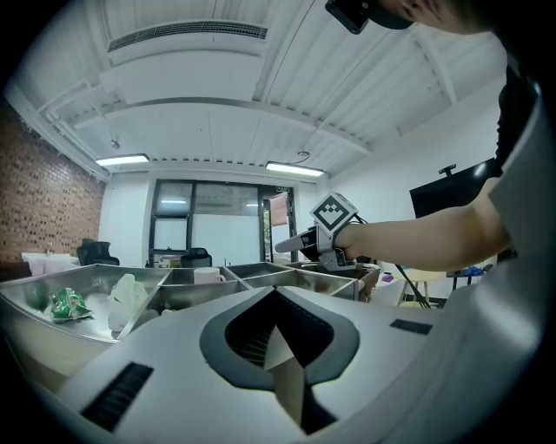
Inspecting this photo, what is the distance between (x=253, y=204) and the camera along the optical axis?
318.4 centimetres

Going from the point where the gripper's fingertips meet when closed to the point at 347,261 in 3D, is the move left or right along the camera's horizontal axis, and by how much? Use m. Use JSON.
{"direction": "right", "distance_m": 0.144}

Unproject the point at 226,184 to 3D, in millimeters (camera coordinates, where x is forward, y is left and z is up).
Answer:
(2989, 1246, 923)

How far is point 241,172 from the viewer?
9.191 feet

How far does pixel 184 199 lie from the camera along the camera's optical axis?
2557mm

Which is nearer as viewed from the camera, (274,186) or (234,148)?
(234,148)

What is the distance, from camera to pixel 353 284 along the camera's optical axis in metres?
0.276

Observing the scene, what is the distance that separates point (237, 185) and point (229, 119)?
1.647m

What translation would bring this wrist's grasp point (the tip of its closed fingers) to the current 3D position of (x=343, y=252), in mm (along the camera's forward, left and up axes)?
(147, -131, -11)

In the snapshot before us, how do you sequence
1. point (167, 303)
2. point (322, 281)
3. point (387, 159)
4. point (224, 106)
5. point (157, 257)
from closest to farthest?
point (167, 303) → point (322, 281) → point (224, 106) → point (387, 159) → point (157, 257)

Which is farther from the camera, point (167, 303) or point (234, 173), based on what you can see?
point (234, 173)

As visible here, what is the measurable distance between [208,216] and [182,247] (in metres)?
0.885

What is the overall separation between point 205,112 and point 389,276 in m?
3.687

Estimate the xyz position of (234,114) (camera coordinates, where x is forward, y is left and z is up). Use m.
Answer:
(1.537, 0.619, 1.562)

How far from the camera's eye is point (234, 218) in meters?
2.960

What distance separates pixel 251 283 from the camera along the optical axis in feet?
1.228

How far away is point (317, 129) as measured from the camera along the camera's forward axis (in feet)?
5.698

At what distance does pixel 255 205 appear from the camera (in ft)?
10.517

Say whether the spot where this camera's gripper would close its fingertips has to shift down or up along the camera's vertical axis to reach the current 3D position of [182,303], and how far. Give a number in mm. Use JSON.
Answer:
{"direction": "down", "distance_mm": 161}

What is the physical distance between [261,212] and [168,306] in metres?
3.028

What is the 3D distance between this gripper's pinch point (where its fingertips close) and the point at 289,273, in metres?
0.372

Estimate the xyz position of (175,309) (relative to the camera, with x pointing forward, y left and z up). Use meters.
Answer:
(0.251, 0.267, -0.227)

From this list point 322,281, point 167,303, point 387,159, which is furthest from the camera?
point 387,159

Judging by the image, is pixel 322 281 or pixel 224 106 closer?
pixel 322 281

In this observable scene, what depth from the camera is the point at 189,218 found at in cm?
251.9

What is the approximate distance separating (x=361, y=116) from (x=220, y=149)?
101.98 inches

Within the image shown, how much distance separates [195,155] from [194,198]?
929 millimetres
